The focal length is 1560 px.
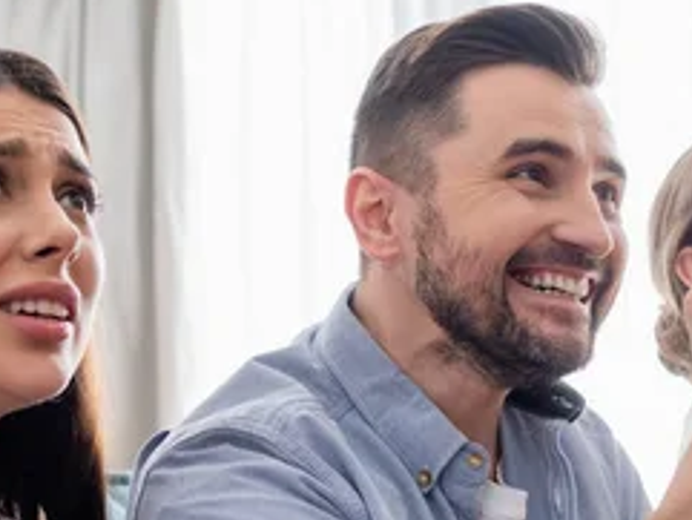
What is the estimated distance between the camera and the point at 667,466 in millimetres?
2629

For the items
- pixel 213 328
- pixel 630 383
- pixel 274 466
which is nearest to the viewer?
pixel 274 466

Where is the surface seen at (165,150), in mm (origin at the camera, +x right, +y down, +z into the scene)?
(-396, -239, 3427)

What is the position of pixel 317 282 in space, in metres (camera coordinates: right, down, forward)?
(-0.06, 0.05, 3.18)

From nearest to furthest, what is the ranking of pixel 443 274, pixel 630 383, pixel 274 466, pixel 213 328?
pixel 274 466 → pixel 443 274 → pixel 630 383 → pixel 213 328

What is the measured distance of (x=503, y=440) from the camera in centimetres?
129

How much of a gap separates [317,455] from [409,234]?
26 cm

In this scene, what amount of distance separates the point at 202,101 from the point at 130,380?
633mm

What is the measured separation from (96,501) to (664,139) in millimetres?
1687

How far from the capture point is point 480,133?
125 centimetres

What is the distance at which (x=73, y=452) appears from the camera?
4.03 ft

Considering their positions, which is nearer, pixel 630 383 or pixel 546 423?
pixel 546 423

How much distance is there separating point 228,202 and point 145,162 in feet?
0.78

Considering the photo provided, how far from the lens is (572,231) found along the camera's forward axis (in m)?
1.21

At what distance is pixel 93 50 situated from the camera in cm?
358

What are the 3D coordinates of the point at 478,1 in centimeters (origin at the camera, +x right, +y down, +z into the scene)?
(26, -50, 302)

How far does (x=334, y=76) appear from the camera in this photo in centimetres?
323

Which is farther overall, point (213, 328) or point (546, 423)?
point (213, 328)

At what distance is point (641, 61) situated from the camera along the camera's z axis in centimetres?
277

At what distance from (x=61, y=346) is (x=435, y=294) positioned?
12.0 inches

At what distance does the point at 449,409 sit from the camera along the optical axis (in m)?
1.23

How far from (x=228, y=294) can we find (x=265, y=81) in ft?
1.52

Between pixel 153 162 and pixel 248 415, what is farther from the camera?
pixel 153 162
